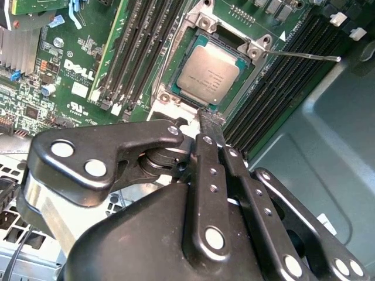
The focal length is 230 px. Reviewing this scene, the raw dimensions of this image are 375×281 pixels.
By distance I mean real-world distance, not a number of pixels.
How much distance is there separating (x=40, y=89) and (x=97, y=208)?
188 mm

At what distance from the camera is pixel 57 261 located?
218 mm

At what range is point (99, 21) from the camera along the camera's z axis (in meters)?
0.180

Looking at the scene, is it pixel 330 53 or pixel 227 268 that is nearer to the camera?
pixel 227 268

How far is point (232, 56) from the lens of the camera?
0.614ft

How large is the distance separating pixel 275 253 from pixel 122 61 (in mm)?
178

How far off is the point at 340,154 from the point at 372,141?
0.065 feet

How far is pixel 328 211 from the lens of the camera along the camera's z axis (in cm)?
14.8

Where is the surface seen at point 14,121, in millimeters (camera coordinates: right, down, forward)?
(-173, -17, 230)

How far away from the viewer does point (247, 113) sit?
0.724 ft

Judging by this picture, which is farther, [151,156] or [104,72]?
[104,72]

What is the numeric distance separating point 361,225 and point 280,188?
5.8cm

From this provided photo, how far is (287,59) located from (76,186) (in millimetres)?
191

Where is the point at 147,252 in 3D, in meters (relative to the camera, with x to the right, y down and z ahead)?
(-0.010, 0.028, 0.057)

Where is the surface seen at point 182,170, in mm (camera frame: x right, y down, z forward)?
(-2, 16, 116)

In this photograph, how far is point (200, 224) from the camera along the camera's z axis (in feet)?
0.211

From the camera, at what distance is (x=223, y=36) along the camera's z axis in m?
0.183

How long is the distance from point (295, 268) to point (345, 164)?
11.7cm

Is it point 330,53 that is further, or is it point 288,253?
point 330,53

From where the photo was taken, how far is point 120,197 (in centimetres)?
29.6

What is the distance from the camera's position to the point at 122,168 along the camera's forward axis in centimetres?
9.6

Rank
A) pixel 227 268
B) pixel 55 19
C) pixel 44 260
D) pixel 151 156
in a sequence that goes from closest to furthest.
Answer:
pixel 227 268, pixel 151 156, pixel 55 19, pixel 44 260

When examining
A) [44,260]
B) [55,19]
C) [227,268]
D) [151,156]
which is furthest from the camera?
[44,260]
